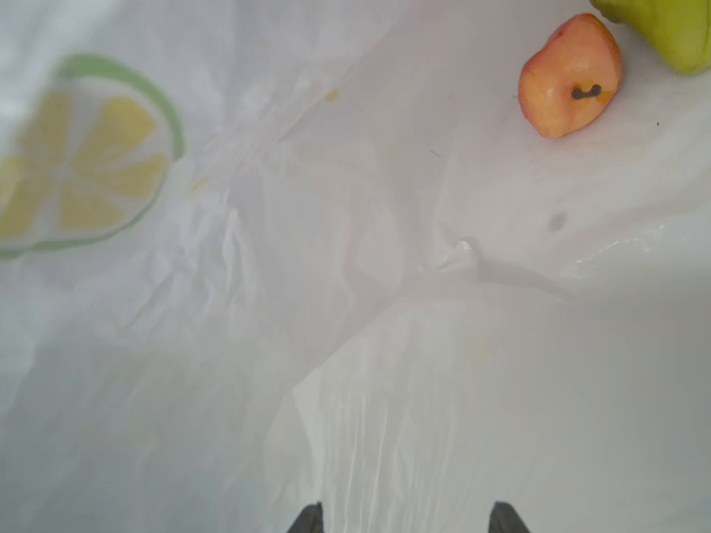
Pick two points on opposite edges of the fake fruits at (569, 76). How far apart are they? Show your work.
True size ≈ 4.5 cm
Edges: (540, 50), (604, 109)
Size in pixels = √((604 − 540)² + (109 − 50)²) = 87 px
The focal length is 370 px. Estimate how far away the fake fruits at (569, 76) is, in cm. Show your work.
Depth = focal length × true size ÷ size in pixels = 370 × 4.5 ÷ 87 = 19.1 cm
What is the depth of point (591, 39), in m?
0.185
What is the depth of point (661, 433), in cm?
15.0
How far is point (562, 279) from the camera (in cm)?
20.2
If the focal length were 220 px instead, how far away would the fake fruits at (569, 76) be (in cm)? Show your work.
Depth = focal length × true size ÷ size in pixels = 220 × 4.5 ÷ 87 = 11.4 cm
